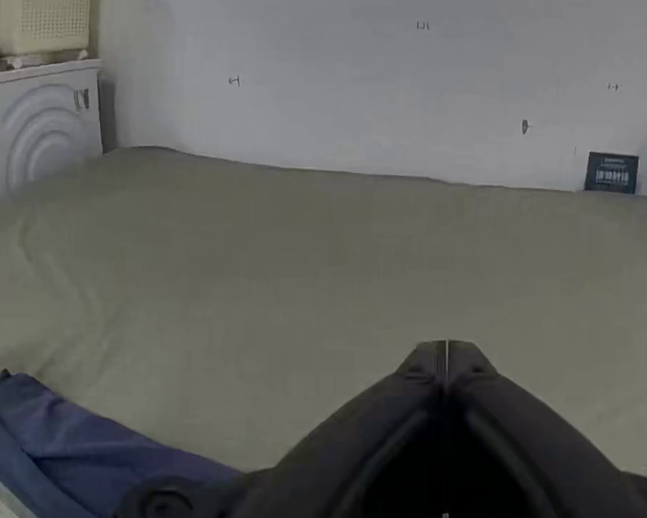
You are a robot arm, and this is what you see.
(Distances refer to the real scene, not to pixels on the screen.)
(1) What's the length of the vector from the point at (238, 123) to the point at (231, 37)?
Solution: I'd say 29.6 cm.
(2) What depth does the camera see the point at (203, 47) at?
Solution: Maybe 128.3 cm.
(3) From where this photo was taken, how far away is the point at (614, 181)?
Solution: 101.9 cm.
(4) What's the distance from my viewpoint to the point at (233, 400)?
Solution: Somewhere near 45.0 cm.
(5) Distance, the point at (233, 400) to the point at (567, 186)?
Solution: Best guess: 112.7 cm.
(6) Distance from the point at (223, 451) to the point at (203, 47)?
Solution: About 131.2 cm, straight-line.
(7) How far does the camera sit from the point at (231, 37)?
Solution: About 123.2 cm from the camera.
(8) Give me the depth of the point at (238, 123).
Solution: 135.5 cm, roughly.
